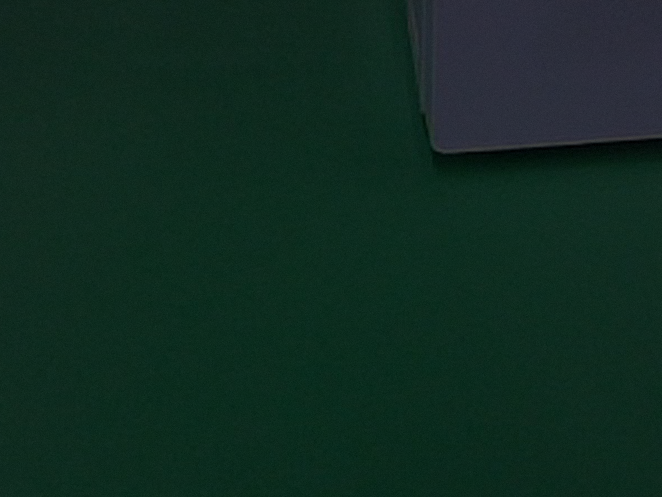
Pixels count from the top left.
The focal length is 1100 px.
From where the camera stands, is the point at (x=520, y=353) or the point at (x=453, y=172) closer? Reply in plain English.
Of the point at (x=520, y=353) and the point at (x=453, y=172), the camera is closer to the point at (x=520, y=353).
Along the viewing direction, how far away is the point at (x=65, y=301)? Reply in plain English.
From where the picture was taken, the point at (x=65, y=301) is about 0.503 metres away.
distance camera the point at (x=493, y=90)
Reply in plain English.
The point at (x=493, y=90) has a depth from the camera of 0.513 metres.
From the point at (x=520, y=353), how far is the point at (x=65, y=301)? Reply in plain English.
The real-world distance between the point at (x=520, y=353) and the point at (x=65, y=301) is approximately 0.207 metres.
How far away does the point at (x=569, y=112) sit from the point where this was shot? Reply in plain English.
Along the camera's viewing axis, the point at (x=569, y=112) is 0.526 metres out.
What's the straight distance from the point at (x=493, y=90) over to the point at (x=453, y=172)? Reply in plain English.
A straight line from the point at (x=493, y=90) to the point at (x=453, y=172) would be 0.050 metres long.
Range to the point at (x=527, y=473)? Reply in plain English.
Relative to the camera, the point at (x=527, y=473) sits at a depth of 0.425 metres.
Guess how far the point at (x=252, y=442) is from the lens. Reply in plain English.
The depth of the point at (x=252, y=442) is 0.442 metres.
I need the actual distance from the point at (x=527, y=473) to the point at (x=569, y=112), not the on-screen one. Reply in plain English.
The point at (x=527, y=473) and the point at (x=569, y=112) sit about 0.184 metres from each other.
